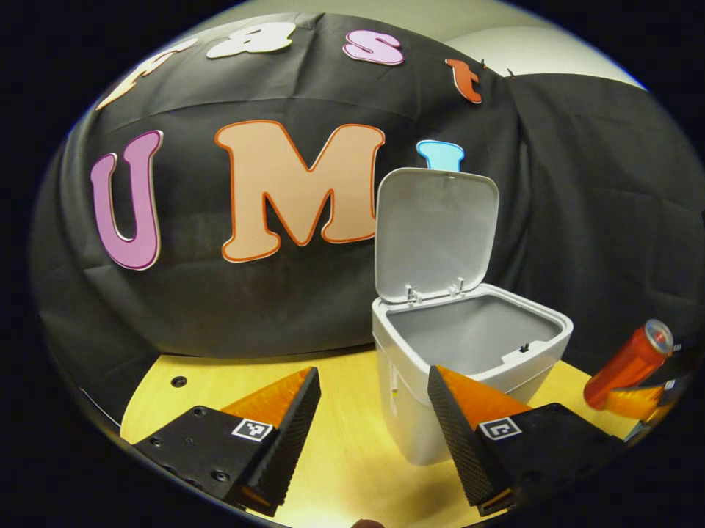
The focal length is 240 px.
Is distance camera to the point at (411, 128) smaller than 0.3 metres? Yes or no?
No
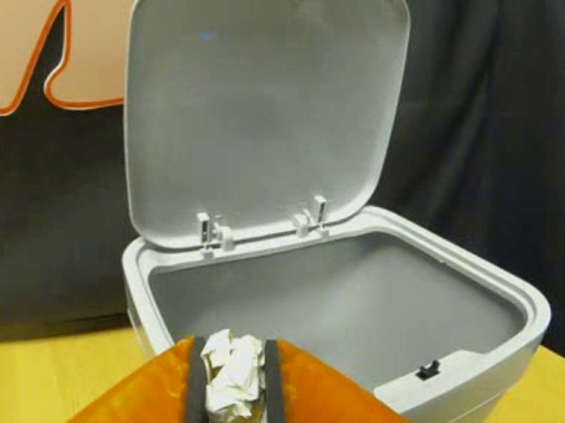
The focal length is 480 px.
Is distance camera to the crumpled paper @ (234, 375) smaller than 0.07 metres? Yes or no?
No
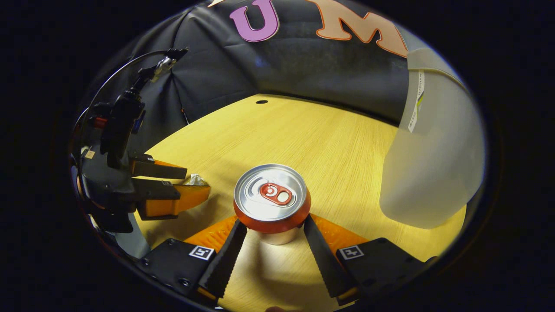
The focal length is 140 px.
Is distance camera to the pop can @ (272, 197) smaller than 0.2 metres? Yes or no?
Yes
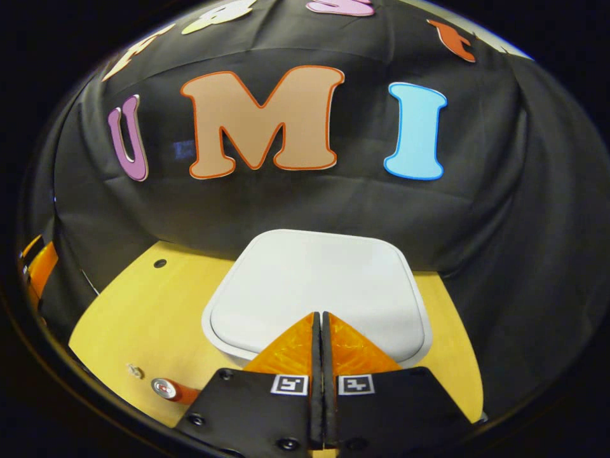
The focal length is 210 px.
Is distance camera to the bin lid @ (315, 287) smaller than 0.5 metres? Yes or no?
Yes
